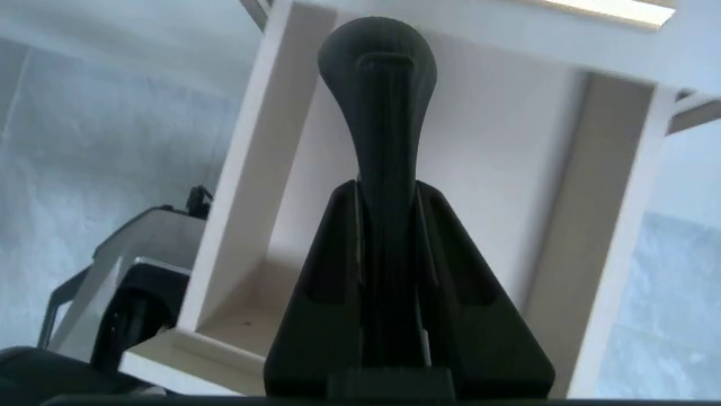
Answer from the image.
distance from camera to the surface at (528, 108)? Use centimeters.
approximately 46.5 cm

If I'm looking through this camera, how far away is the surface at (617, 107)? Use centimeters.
approximately 38.8 cm

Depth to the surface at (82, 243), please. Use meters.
approximately 1.027 m

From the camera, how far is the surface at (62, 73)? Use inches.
approximately 39.6 in

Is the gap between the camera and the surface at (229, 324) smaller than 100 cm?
yes

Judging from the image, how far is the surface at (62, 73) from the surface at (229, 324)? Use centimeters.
approximately 102.4 cm

